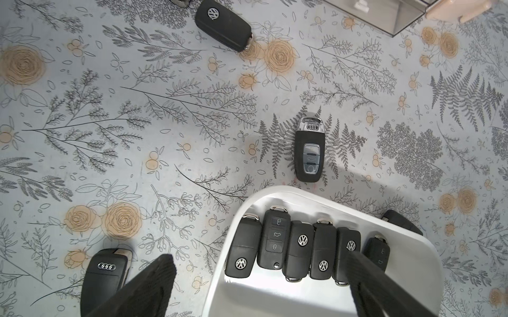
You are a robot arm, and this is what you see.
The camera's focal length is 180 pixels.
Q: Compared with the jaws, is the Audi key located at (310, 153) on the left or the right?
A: Right, I think.
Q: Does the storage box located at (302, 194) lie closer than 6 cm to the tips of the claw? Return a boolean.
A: false
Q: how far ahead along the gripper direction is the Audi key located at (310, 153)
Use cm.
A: That'd be 14.2 cm.
